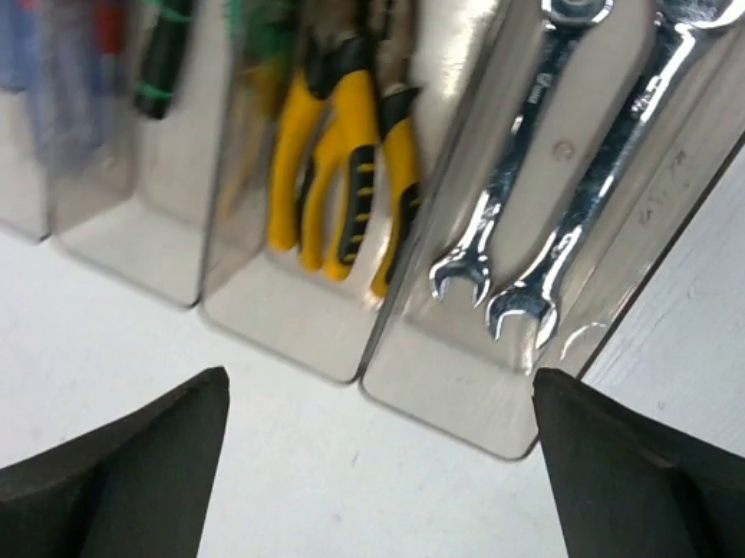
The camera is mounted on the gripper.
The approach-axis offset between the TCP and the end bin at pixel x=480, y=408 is 3.0 in.
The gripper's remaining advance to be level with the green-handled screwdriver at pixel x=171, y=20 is 6.5 in.
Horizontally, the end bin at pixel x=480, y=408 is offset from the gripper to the right.
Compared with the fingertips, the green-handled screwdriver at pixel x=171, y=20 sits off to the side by 3.4 in to the left.
